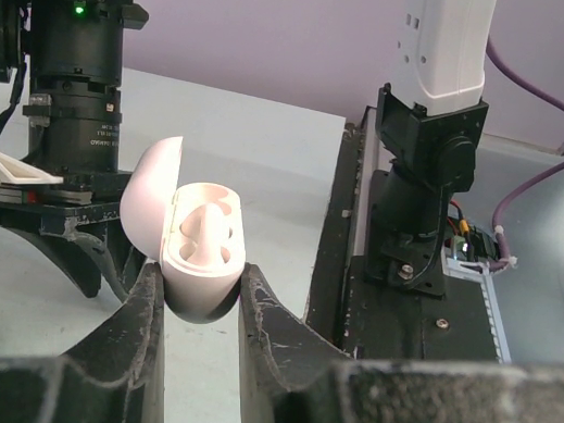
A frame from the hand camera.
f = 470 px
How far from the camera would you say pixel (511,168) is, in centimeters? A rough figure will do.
68cm
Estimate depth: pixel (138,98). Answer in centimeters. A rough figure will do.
66cm
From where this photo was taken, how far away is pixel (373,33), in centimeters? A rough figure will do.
71cm
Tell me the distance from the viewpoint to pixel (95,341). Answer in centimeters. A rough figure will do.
8cm
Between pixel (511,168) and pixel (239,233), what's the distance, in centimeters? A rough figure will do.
63cm
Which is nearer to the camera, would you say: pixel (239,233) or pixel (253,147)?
pixel (239,233)
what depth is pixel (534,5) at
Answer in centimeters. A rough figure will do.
65cm
